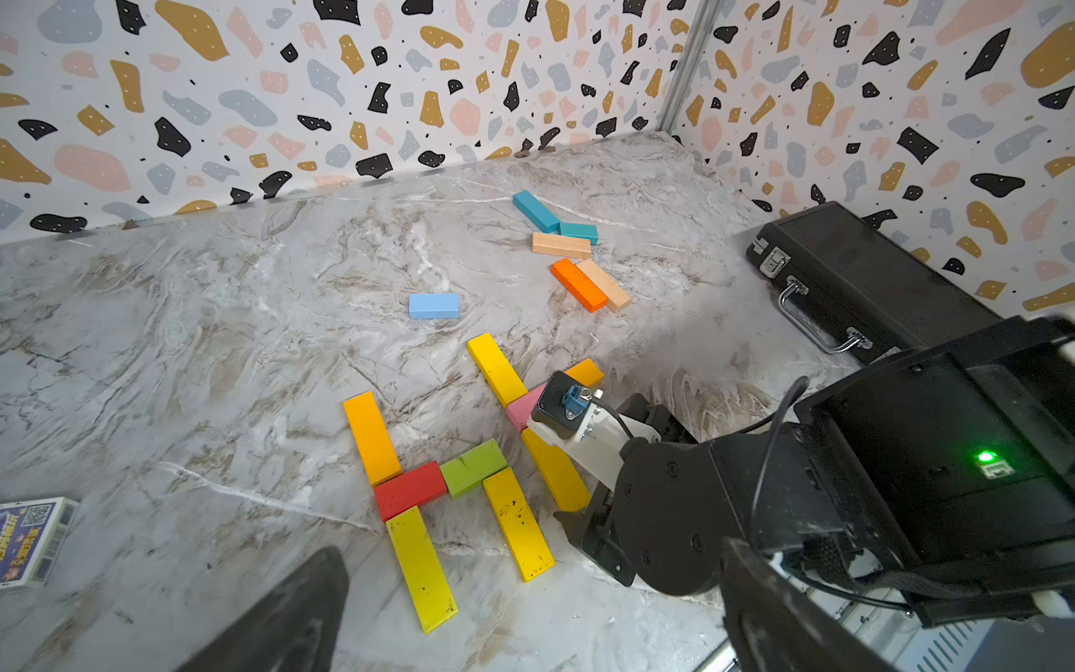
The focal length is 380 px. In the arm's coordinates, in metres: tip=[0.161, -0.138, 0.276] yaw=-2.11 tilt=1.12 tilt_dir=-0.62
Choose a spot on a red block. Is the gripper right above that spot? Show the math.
Red block: at (410, 491)
Where the gripper would land: (480, 623)
Offset right in the image ≈ -0.071 m
Offset up in the image ≈ 0.091 m
Image right, in the arm's axes = (cos(yaw), sin(yaw)) = (cos(-2.11), sin(-2.11)) = (-0.513, -0.858)
Image up, in the arm's axes = (-sin(yaw), cos(yaw)) = (0.858, -0.513)
Move = offset right × image right + offset up × image up = -0.071 × (-0.513, -0.858) + 0.091 × (0.858, -0.513) = (0.115, 0.014) m
Goal = tip + move = (0.161, -0.138) + (0.115, 0.014) = (0.276, -0.124) m
Length of the move = √(0.115² + 0.014²) = 0.116 m
Lined up (within 0.02 m)? 0.116 ≥ 0.02, so no
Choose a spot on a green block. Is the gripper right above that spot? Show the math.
Green block: at (472, 467)
Where the gripper would land: (480, 623)
Offset right in the image ≈ -0.017 m
Offset up in the image ≈ 0.116 m
Image right, in the arm's axes = (cos(yaw), sin(yaw)) = (cos(-2.11), sin(-2.11)) = (-0.513, -0.858)
Image up, in the arm's axes = (-sin(yaw), cos(yaw)) = (0.858, -0.513)
Move = offset right × image right + offset up × image up = -0.017 × (-0.513, -0.858) + 0.116 × (0.858, -0.513) = (0.108, -0.045) m
Goal = tip + move = (0.161, -0.138) + (0.108, -0.045) = (0.269, -0.183) m
Length of the move = √(0.108² + (-0.045)²) = 0.117 m
Lined up (within 0.02 m)? 0.117 ≥ 0.02, so no
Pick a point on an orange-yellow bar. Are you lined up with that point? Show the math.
Orange-yellow bar: at (370, 437)
Where the gripper would land: (480, 623)
Offset right in the image ≈ -0.117 m
Offset up in the image ≈ 0.140 m
Image right, in the arm's axes = (cos(yaw), sin(yaw)) = (cos(-2.11), sin(-2.11)) = (-0.513, -0.858)
Image up, in the arm's axes = (-sin(yaw), cos(yaw)) = (0.858, -0.513)
Move = offset right × image right + offset up × image up = -0.117 × (-0.513, -0.858) + 0.140 × (0.858, -0.513) = (0.180, 0.029) m
Goal = tip + move = (0.161, -0.138) + (0.180, 0.029) = (0.341, -0.109) m
Length of the move = √(0.180² + 0.029²) = 0.182 m
Lined up (within 0.02 m)? 0.182 ≥ 0.02, so no
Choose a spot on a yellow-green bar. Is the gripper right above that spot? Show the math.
Yellow-green bar: at (421, 567)
Where the gripper would land: (480, 623)
Offset right in the image ≈ -0.052 m
Offset up in the image ≈ 0.036 m
Image right, in the arm's axes = (cos(yaw), sin(yaw)) = (cos(-2.11), sin(-2.11)) = (-0.513, -0.858)
Image up, in the arm's axes = (-sin(yaw), cos(yaw)) = (0.858, -0.513)
Move = offset right × image right + offset up × image up = -0.052 × (-0.513, -0.858) + 0.036 × (0.858, -0.513) = (0.058, 0.026) m
Goal = tip + move = (0.161, -0.138) + (0.058, 0.026) = (0.219, -0.112) m
Length of the move = √(0.058² + 0.026²) = 0.064 m
Lined up (within 0.02 m)? 0.064 ≥ 0.02, so no
